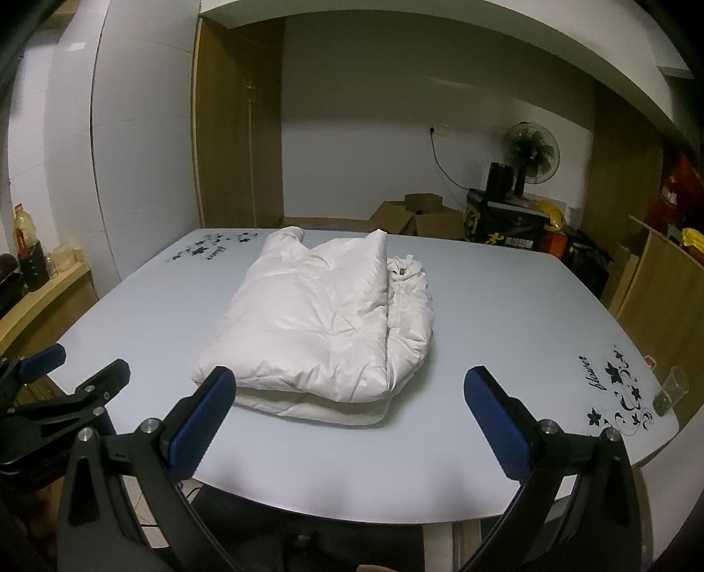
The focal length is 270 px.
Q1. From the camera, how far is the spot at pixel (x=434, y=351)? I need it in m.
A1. approx. 0.402 meters

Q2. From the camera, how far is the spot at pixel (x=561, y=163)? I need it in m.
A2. approx. 1.587 meters

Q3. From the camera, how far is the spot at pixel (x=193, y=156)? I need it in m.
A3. approx. 0.894 meters

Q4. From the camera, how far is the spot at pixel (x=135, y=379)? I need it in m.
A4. approx. 0.320 meters

